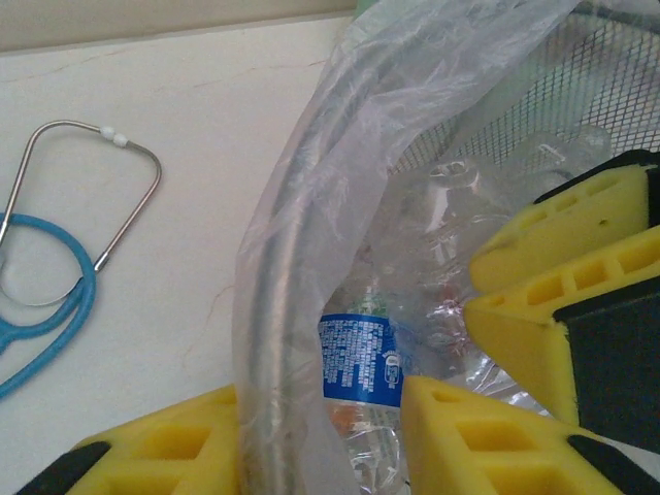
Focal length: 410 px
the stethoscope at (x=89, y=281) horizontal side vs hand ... left
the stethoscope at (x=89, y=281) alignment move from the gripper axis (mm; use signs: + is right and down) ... -193, 89
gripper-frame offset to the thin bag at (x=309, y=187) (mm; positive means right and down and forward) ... -6, -48, 9
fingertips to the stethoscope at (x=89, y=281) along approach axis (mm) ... 203
